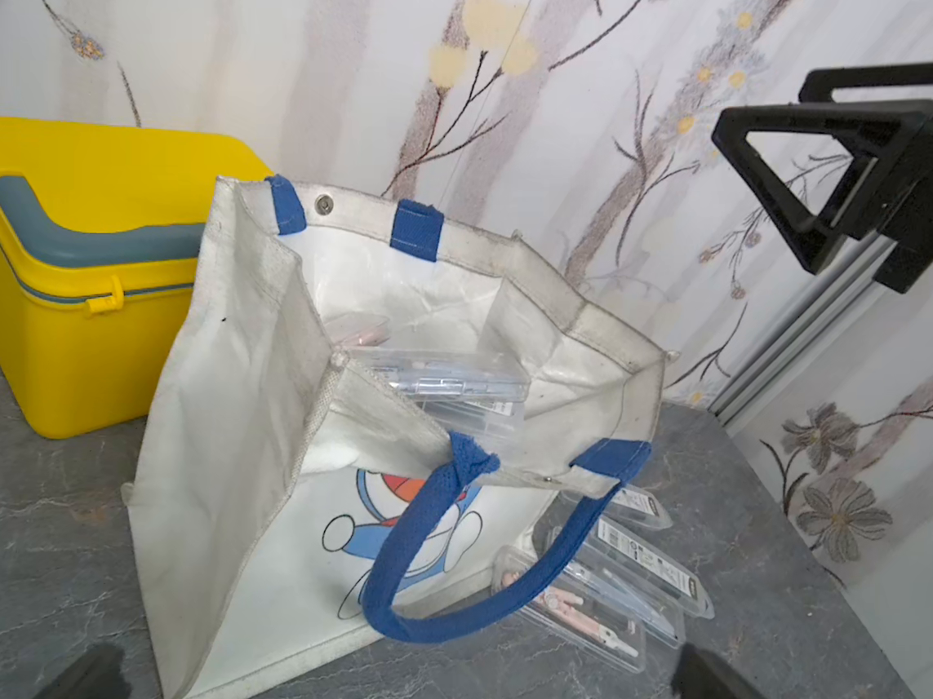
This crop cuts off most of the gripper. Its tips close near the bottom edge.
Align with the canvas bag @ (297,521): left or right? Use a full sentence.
Aligning the TCP with the canvas bag @ (297,521) requires a shift to the left.
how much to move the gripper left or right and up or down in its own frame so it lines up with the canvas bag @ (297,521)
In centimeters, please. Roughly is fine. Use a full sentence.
In the gripper's own frame, pointing the fingers straight at the canvas bag @ (297,521) calls for a shift of 5 cm to the left and 11 cm down.
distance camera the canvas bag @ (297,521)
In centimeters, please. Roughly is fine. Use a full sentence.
The distance from the camera to the canvas bag @ (297,521) comes out to 29 cm.
